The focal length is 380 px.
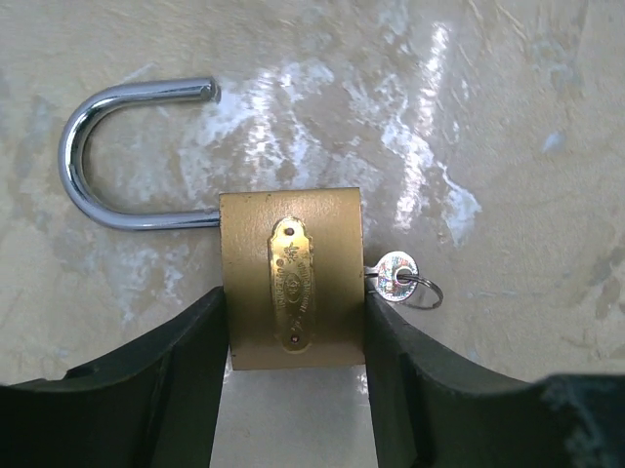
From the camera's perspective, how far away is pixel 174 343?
0.090m

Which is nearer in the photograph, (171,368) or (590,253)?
(171,368)

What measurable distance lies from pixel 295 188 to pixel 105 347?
10.2cm

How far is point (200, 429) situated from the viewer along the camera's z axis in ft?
0.343

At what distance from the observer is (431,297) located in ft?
0.525

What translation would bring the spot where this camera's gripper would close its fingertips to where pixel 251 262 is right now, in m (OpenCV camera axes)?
(-0.015, -0.015, -0.015)

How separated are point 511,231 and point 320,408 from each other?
0.362ft

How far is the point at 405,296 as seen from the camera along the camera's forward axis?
0.492 ft

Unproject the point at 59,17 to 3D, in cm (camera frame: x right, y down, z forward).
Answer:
(-9.6, -8.1, 13.9)

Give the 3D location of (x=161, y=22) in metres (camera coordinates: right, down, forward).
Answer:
(-0.059, -0.081, 0.141)

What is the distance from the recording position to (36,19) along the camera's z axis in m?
0.139

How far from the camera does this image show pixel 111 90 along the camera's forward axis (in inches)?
5.64

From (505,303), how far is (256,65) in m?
0.141

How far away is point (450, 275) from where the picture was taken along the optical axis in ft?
0.523

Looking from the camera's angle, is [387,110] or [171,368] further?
[387,110]

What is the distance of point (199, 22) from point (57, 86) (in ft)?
0.194

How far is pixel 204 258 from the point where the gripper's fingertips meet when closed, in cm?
4.1

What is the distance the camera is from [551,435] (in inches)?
1.44

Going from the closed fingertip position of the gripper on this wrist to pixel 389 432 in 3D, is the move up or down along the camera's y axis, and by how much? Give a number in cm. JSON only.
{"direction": "down", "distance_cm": 2.6}

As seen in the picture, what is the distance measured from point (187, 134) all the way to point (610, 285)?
0.619ft

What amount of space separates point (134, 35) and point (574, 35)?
17.1cm

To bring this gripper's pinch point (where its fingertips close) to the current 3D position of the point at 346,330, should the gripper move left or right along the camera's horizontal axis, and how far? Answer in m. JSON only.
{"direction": "right", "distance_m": 0.018}

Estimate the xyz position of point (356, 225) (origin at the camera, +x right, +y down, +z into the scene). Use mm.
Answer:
(14, -4, 135)

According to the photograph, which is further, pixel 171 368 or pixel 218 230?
pixel 218 230

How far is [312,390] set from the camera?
0.163 metres
